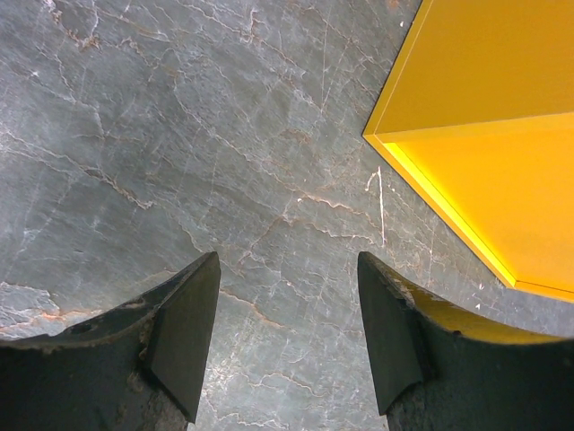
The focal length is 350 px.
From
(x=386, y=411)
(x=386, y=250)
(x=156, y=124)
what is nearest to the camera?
(x=386, y=411)

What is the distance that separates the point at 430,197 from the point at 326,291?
135mm

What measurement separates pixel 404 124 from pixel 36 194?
22.1cm

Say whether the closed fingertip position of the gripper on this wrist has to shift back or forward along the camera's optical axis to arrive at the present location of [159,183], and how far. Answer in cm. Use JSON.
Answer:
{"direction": "forward", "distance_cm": 3.7}

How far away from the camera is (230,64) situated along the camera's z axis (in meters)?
0.204

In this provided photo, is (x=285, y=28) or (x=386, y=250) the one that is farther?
(x=386, y=250)

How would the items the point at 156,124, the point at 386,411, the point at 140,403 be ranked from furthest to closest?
the point at 156,124
the point at 386,411
the point at 140,403

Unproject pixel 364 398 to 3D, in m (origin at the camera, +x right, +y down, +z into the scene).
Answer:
(0.064, 0.162, 0.308)

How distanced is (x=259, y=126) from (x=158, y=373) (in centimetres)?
16.6

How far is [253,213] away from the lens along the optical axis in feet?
0.731

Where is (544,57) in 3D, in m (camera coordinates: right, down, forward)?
(0.140, -0.087, 0.192)

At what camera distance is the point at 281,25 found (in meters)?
0.222

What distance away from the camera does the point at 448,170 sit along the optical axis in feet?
0.916

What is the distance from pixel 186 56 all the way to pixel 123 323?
157mm

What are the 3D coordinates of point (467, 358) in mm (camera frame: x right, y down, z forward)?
(28, 23, 55)

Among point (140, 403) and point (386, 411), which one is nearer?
point (140, 403)

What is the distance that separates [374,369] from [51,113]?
6.74 inches

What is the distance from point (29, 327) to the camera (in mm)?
157

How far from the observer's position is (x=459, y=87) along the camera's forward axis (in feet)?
0.743

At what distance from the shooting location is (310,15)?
0.771ft

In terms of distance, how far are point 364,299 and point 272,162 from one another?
0.122 metres

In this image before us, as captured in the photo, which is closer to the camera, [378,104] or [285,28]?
[285,28]

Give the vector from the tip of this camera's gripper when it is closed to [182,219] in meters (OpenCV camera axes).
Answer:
(-0.059, -0.017, 0.046)

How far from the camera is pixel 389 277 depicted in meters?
0.110

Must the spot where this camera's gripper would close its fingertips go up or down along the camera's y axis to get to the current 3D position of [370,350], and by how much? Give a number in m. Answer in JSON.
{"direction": "down", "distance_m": 0.029}

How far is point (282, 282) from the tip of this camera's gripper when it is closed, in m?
0.096

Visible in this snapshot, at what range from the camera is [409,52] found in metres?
0.282
